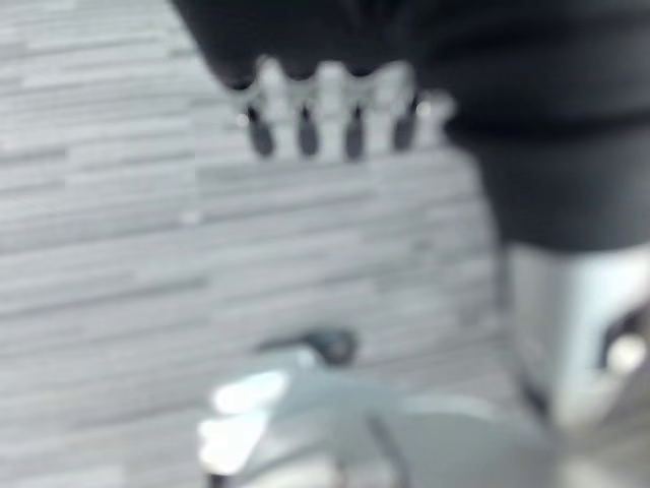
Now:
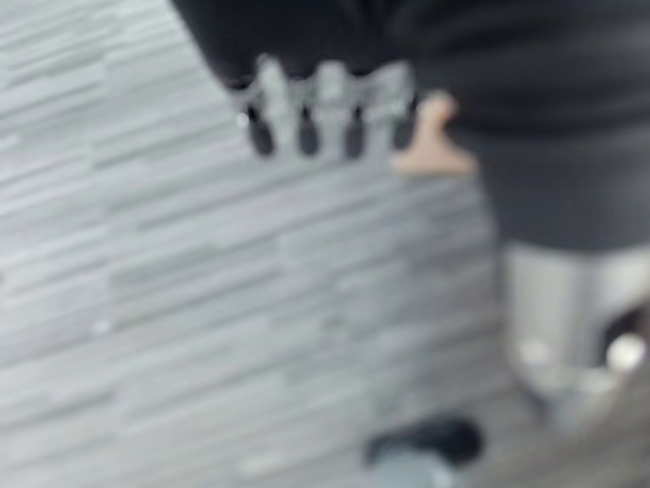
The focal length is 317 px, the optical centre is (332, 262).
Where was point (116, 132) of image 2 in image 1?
hidden
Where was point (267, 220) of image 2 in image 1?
hidden
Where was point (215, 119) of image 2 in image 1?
hidden
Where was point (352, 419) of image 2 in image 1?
[432, 328]
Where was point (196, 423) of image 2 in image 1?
[292, 319]
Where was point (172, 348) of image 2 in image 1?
[267, 248]
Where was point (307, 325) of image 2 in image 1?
[397, 244]
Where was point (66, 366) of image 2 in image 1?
[152, 253]
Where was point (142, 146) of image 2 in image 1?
hidden
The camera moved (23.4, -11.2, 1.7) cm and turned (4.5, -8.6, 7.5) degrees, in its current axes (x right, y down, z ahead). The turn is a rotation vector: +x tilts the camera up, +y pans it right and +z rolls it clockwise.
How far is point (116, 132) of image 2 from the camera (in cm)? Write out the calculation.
In image 1: hidden, so can't triangulate
Depth ≈ 65.9 cm
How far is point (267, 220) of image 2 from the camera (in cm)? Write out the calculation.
In image 1: hidden, so can't triangulate
Depth ≈ 57.5 cm
